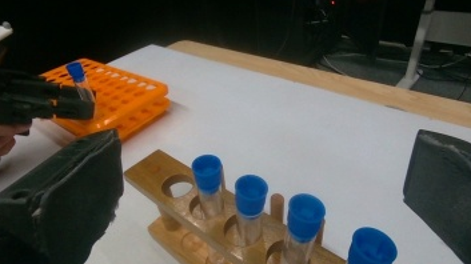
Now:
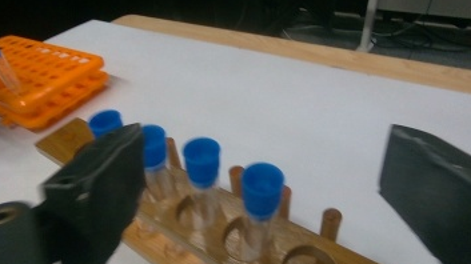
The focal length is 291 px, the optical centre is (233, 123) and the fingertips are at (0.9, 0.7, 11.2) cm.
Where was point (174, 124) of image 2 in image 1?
[230, 154]
